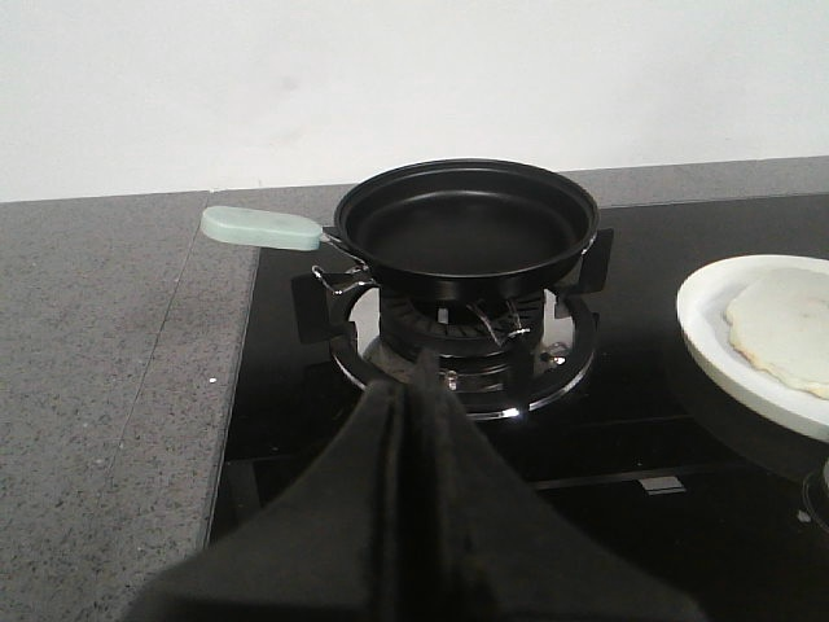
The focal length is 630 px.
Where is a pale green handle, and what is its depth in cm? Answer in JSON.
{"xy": [261, 228], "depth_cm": 33.7}
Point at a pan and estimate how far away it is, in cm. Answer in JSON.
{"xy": [466, 233], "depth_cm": 43.5}
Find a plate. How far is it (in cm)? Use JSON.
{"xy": [705, 311], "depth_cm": 43.6}
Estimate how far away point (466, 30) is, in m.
0.591
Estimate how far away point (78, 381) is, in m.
0.407
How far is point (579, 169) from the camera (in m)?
0.690
